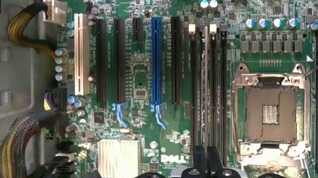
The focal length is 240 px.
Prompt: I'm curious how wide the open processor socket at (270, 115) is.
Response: approximately 7.7 cm

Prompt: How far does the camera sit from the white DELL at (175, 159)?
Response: approximately 25.8 cm

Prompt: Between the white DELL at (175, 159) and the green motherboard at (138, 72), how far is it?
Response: approximately 10.2 cm

